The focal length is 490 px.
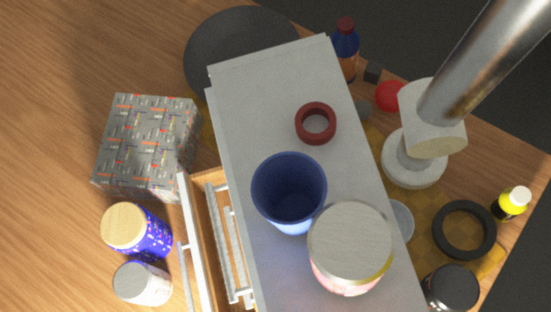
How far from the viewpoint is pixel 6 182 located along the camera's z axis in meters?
1.01

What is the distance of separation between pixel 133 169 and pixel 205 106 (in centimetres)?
21.9

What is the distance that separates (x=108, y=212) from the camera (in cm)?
79.6

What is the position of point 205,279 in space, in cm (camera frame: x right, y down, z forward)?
(-11.3, 19.7, 77.8)

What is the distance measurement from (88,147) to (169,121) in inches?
8.92

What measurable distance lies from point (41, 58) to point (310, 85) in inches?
31.12

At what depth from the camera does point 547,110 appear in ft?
5.76

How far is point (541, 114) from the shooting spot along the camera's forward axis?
5.751 feet

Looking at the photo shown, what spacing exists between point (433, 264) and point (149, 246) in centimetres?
49.5

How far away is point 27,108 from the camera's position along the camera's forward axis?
1.06 metres

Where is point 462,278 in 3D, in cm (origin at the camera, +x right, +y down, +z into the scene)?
(28.5, 18.7, 74.0)

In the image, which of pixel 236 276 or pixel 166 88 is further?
pixel 166 88

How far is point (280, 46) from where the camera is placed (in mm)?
607

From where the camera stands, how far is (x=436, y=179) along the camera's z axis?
87.9cm

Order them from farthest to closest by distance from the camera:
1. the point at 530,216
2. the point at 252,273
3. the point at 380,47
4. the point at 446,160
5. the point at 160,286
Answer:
the point at 380,47 > the point at 530,216 > the point at 446,160 > the point at 160,286 > the point at 252,273

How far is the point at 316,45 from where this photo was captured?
0.60 metres

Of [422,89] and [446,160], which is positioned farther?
[446,160]
